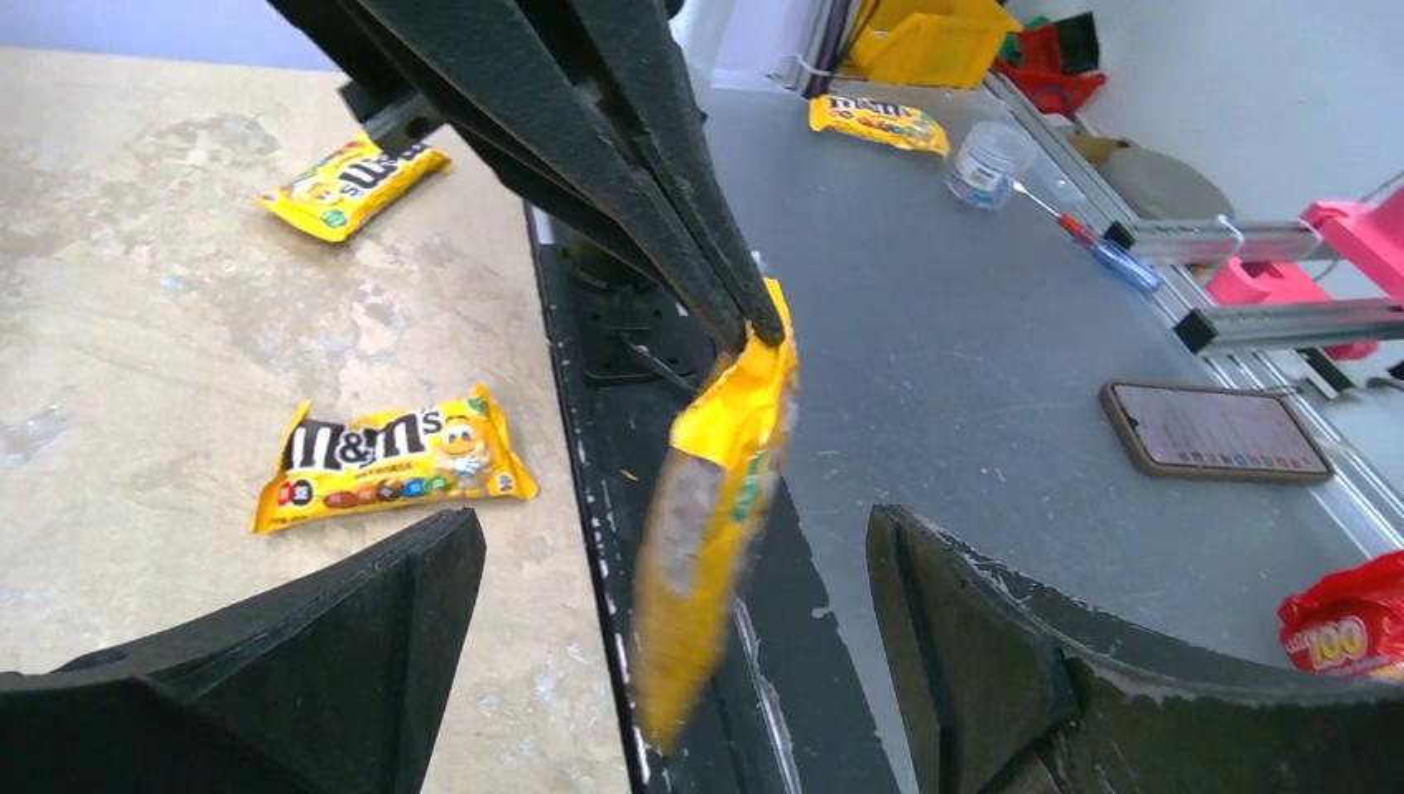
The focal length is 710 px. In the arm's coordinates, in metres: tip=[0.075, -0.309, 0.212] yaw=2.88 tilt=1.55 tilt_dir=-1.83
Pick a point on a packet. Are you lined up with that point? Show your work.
Packet: at (396, 459)
Where the gripper would land if it went straight down: (675, 523)
Offset right in the image ≈ -0.112 m
Offset up in the image ≈ 0.122 m
Image right, in the arm's axes = (cos(yaw), sin(yaw)) = (cos(2.88), sin(2.88)) = (-0.966, 0.259)
Image up, in the arm's axes = (-sin(yaw), cos(yaw)) = (-0.259, -0.966)
Move = offset right * image right + offset up * image up = -0.112 * (-0.966, 0.259) + 0.122 * (-0.259, -0.966) = (0.077, -0.147) m
Target = tip + move = (0.075, -0.309) + (0.077, -0.147) = (0.152, -0.456) m
Distance to move = sqrt(0.077^2 + (-0.147)^2) = 0.166 m
Lined up (within 0.02 m)? 0.166 >= 0.02, so no
